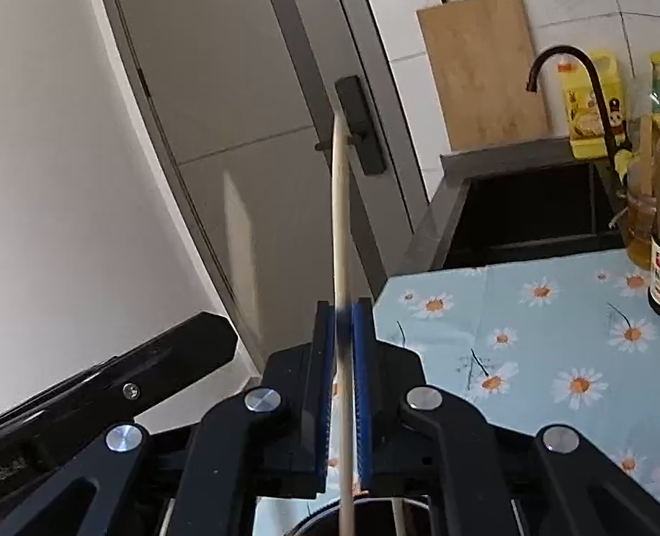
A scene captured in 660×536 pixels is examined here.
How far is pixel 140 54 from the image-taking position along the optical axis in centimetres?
131.7

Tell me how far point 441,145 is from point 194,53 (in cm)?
82.6

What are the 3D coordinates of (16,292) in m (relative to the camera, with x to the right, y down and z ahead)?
(-0.937, 0.108, 1.086)

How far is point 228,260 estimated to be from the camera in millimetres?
1667

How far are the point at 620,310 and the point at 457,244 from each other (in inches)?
14.56

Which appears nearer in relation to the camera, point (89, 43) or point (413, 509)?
point (413, 509)

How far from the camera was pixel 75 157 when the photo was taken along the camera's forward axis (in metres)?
1.270

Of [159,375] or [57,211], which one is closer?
[159,375]

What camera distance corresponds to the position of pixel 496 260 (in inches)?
39.99

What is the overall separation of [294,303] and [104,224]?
744mm

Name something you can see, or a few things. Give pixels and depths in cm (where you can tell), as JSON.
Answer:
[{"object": "upright chopstick", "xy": [341, 232]}, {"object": "black tap", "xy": [598, 91], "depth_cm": 71.8}]

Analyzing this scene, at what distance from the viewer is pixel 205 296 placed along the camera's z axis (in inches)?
69.89

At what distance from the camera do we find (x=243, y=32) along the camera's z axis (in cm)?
114.3

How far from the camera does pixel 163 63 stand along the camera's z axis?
4.278 ft

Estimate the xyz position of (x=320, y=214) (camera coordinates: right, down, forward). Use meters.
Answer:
(-0.031, -0.170, 1.387)

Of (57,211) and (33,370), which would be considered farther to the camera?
(57,211)

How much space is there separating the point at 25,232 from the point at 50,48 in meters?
0.626

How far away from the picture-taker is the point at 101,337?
134.5 cm
